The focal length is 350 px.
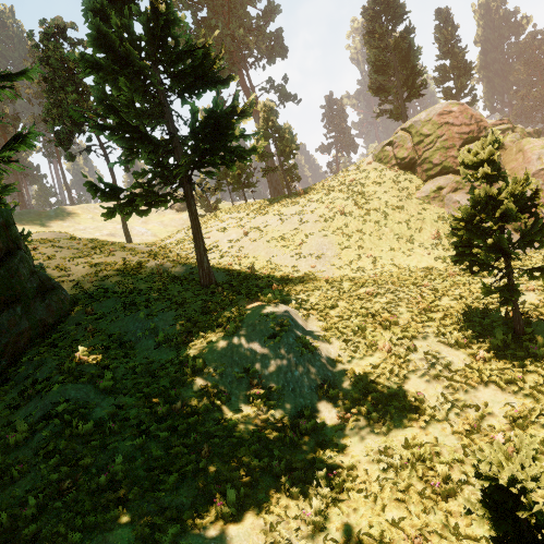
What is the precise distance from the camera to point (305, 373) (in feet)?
35.0

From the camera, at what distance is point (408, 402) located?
9.43m

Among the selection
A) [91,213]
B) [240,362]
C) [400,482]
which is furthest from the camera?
[91,213]

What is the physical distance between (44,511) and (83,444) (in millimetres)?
1711

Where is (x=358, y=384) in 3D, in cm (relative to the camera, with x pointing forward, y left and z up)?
(1038, -256, -336)

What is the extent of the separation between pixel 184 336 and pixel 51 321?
6.59 meters

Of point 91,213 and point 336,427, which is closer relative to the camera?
point 336,427

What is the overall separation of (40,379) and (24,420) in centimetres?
171

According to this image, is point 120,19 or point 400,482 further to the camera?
point 120,19

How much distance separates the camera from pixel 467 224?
418 inches

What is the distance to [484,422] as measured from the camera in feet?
28.9

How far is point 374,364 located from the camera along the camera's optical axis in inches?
431

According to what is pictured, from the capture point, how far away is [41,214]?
55.8 m

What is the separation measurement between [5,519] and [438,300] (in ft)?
47.6

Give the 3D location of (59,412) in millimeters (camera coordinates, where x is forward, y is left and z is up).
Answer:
(9338, 5775, -3829)

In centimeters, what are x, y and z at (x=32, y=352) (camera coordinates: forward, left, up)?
(1295, 903, -305)

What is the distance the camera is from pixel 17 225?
4813 centimetres

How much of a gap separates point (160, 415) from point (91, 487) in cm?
243

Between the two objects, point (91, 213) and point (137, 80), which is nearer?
point (137, 80)

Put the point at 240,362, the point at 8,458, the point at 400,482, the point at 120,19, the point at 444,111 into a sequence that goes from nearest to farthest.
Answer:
the point at 400,482 → the point at 8,458 → the point at 240,362 → the point at 120,19 → the point at 444,111

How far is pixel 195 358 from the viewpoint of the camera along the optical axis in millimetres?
11352

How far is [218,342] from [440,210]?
18.5 metres

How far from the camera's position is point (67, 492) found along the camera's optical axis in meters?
7.01
